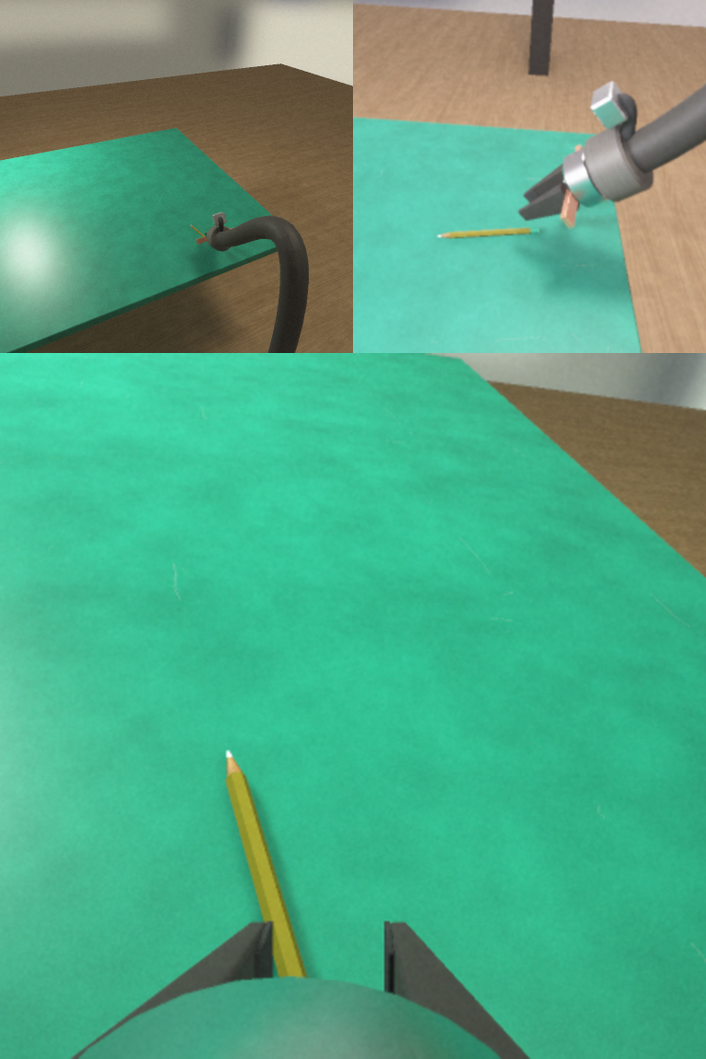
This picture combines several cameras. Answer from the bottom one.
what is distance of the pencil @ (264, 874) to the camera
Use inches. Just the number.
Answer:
7.2
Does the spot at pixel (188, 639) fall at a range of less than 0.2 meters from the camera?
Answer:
No
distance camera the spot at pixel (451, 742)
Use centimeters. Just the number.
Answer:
25.1
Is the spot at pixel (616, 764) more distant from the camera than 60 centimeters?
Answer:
No
